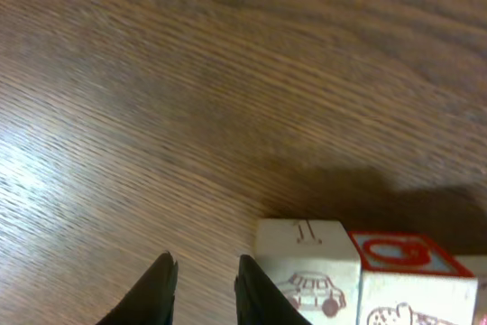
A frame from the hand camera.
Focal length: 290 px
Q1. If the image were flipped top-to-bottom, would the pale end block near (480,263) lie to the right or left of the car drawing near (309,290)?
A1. right

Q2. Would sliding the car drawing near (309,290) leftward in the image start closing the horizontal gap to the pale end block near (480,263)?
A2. no

